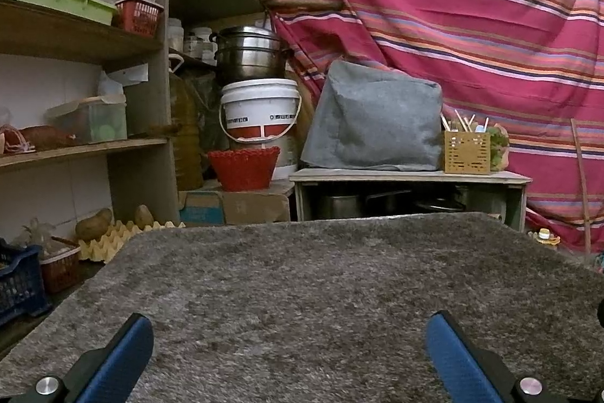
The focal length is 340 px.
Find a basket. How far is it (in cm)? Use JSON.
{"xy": [240, 169], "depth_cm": 99.7}
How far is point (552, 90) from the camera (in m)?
1.046
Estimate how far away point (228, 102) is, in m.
1.184
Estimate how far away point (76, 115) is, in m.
0.675
